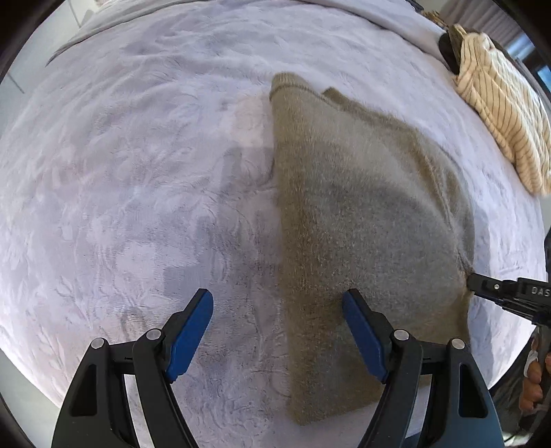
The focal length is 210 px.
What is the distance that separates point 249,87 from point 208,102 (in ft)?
0.166

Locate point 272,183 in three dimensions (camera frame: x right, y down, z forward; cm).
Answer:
(-0.4, -4.2, 17.0)

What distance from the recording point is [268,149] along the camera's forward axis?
0.586 feet

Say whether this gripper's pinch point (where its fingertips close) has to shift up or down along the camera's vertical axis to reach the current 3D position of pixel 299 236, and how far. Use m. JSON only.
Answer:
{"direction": "up", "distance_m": 0.033}

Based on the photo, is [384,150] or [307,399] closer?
[307,399]

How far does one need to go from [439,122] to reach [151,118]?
39.9 cm

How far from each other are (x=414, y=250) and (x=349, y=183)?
76 millimetres

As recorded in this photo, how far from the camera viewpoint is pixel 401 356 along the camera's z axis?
0.057 m

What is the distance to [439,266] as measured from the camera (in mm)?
149

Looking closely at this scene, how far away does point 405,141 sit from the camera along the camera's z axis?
0.181 meters

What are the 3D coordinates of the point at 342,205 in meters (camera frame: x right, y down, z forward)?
(0.045, -0.020, 0.140)

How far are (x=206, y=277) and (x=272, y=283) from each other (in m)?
0.048

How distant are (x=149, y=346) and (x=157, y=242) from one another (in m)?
0.102

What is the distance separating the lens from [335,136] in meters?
0.156

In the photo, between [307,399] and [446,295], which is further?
[446,295]

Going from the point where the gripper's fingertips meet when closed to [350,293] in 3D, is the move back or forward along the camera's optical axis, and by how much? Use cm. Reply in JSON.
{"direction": "back", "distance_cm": 2.1}

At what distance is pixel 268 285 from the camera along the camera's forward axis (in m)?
0.153

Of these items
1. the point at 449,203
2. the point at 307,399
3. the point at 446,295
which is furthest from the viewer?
the point at 449,203

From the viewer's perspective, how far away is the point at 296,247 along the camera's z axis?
13.3 cm

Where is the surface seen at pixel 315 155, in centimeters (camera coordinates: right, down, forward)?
(2.8, -5.7, 14.6)

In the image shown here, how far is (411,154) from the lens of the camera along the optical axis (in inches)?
6.89

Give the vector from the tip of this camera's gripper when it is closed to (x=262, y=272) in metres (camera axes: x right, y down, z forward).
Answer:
(-0.010, -0.007, 0.024)

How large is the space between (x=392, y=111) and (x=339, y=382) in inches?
11.92

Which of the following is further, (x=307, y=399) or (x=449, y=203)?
(x=449, y=203)

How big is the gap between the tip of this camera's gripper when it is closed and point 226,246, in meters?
0.051

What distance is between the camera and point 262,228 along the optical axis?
6.34 inches

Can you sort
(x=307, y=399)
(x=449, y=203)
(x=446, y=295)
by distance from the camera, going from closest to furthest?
1. (x=307, y=399)
2. (x=446, y=295)
3. (x=449, y=203)
